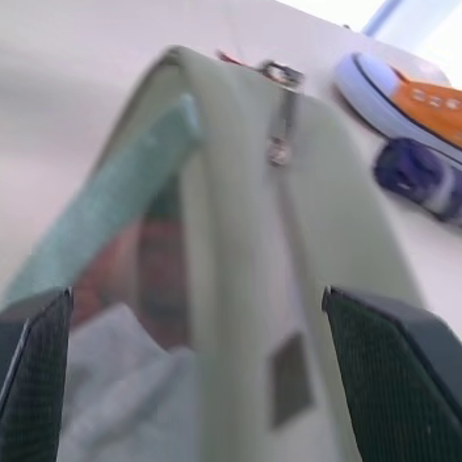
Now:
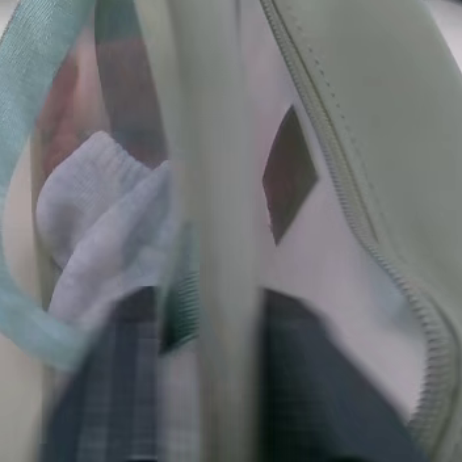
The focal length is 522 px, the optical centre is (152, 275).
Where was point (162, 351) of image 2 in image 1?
out of view
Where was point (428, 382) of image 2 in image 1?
out of view
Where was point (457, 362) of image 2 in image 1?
out of view
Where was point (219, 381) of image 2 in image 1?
out of view
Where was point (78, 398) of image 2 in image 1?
on the gripper
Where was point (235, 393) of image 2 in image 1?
out of view
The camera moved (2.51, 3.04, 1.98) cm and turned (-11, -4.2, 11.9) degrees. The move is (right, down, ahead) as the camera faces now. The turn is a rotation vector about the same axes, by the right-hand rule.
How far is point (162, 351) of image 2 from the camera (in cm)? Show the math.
In image 1: out of view, so can't triangulate
Depth by eye ≈ 6.8 cm
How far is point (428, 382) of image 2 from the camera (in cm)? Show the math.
In image 1: out of view, so can't triangulate
Depth by eye ≈ 7.6 cm
